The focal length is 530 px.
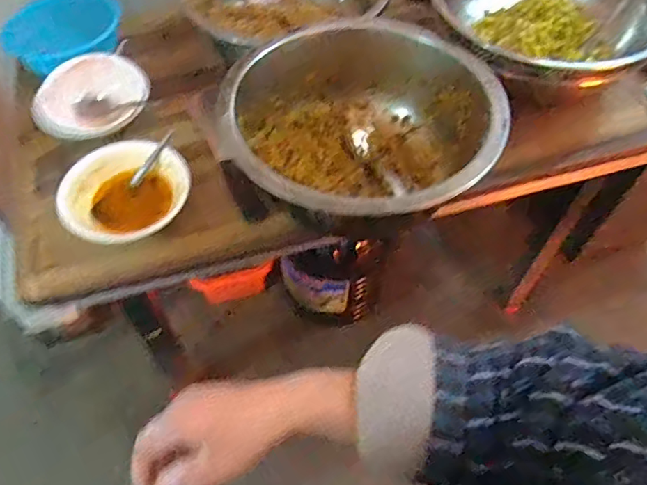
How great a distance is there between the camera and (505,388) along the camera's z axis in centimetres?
35.8

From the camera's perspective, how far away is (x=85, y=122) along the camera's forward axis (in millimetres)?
787

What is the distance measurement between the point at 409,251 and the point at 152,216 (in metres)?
0.844

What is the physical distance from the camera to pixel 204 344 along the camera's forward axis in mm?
1415

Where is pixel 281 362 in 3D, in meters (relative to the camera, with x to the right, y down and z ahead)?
(-0.116, 0.327, 1.465)

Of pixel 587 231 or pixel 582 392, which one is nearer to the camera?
pixel 582 392

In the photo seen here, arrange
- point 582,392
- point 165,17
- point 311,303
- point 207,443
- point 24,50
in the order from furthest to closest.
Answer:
point 311,303
point 165,17
point 24,50
point 207,443
point 582,392

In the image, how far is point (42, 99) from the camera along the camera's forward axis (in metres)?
0.769

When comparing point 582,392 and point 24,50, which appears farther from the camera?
point 24,50

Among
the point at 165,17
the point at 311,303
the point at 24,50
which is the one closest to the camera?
the point at 24,50

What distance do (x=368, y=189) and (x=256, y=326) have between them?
0.803m

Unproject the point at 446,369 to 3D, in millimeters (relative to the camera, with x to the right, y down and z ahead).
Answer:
(83, 86, 371)

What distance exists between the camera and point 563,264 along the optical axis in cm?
153.5

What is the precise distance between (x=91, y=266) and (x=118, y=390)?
3.077 feet

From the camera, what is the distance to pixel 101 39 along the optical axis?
84.4 centimetres

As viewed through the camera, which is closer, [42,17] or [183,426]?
[183,426]

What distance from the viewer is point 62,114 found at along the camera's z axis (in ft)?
2.543

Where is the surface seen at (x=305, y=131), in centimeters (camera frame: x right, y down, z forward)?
(-2.8, -17.2, 81.3)

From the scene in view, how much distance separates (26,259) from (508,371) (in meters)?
0.628

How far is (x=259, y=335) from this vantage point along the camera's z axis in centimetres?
145.7

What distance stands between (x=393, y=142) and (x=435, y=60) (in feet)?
0.459

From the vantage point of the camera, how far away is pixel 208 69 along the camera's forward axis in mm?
871

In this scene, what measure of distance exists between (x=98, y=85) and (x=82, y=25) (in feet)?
0.520
